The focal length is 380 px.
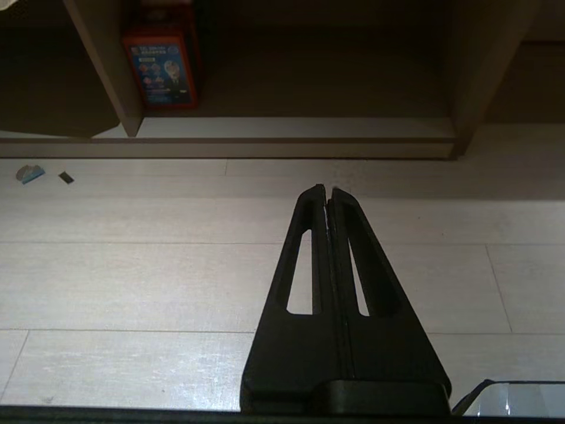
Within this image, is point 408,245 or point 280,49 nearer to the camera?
point 408,245

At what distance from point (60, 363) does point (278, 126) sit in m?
0.674

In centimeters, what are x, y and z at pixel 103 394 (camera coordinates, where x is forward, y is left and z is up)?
(66.9, 31.2, -32.0)

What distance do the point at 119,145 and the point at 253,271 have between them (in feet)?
1.559

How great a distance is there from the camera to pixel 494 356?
2.249 feet

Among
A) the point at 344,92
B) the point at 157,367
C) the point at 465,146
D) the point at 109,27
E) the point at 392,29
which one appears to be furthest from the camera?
the point at 392,29

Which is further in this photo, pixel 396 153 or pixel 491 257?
pixel 396 153

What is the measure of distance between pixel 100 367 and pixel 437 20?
115.5 cm

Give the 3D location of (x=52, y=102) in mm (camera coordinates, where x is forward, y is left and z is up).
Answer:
(1019, 604, 289)

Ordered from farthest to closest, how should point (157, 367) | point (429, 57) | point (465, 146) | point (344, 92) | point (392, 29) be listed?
1. point (392, 29)
2. point (429, 57)
3. point (344, 92)
4. point (465, 146)
5. point (157, 367)

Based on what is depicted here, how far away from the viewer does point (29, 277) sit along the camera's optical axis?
0.810m

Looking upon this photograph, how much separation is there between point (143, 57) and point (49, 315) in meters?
0.588

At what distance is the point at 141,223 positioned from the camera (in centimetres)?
88.0

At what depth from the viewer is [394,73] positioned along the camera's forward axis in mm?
1045

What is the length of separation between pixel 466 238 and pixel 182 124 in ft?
2.364

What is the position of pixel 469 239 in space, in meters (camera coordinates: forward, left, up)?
(0.830, -0.415, -0.060)

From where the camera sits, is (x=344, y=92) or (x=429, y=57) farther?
(x=429, y=57)

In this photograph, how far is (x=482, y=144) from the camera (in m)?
0.989

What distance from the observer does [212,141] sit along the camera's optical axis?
0.935m

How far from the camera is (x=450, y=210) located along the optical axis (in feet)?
2.877

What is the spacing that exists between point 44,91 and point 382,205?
94.3cm

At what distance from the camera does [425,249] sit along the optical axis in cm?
82.0

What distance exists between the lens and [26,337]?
28.94 inches
